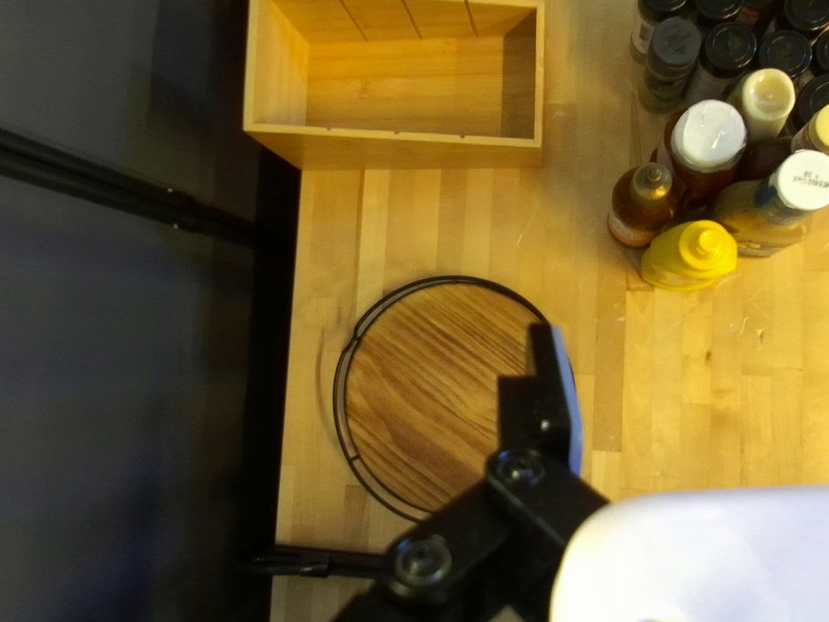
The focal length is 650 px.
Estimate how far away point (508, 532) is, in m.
0.10
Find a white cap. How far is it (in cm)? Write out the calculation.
Pixel: (710, 127)
Opposite edges: (688, 166), (730, 105)
Apparent size = √((730 − 688)² + (166 − 105)²) = 74 px
Actual size ≈ 5.8 cm
Depth = focal length × actual size ÷ apparent size = 650 × 5.8 ÷ 74 = 50.9 cm
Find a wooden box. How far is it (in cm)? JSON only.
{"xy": [394, 83], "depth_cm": 70.0}
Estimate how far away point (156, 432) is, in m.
0.72
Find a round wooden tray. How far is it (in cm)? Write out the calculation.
Pixel: (439, 340)
Opposite edges: (377, 498), (471, 277)
Apparent size = √((471 − 377)² + (498 − 277)²) = 240 px
Actual size ≈ 24.1 cm
Depth = focal length × actual size ÷ apparent size = 650 × 24.1 ÷ 240 = 65.3 cm
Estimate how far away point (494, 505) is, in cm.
10.3
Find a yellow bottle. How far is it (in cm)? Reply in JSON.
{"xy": [690, 254], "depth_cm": 51.6}
